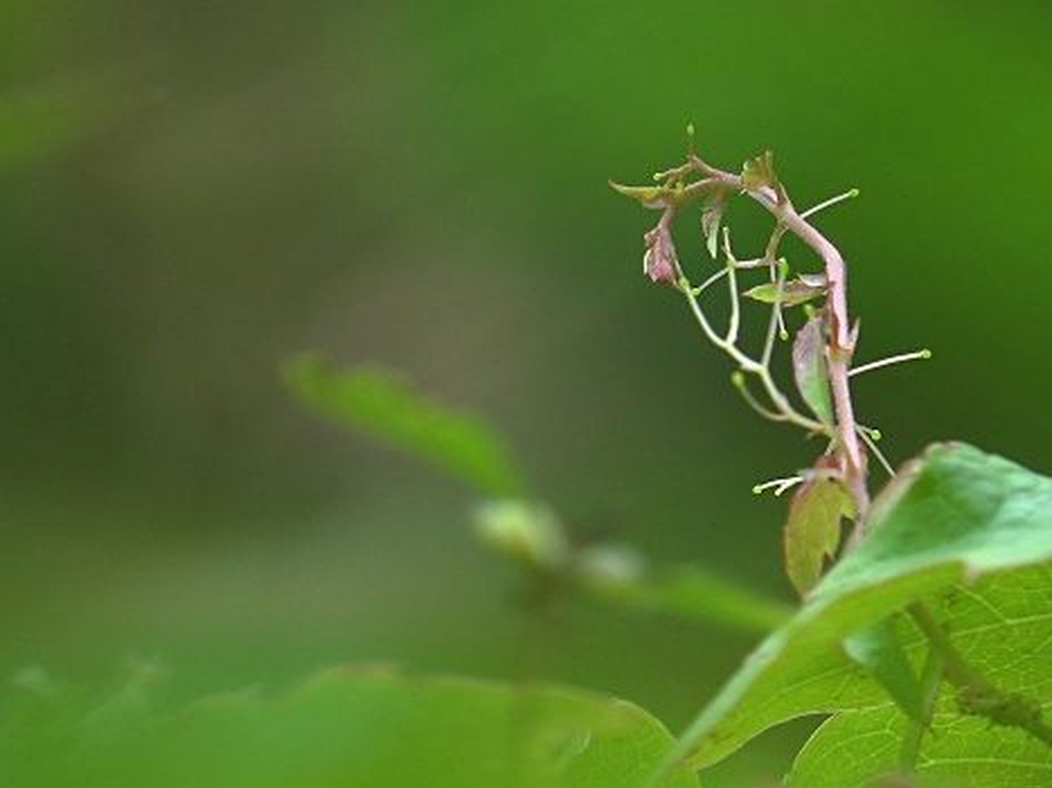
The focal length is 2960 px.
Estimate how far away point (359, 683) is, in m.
0.32
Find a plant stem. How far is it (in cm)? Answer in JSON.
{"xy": [836, 320], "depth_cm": 41.7}
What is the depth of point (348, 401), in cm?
30.0
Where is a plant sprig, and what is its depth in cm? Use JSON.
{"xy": [780, 293], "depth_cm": 42.1}
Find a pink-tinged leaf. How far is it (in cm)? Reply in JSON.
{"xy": [814, 530], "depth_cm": 40.3}
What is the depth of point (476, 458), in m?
0.30
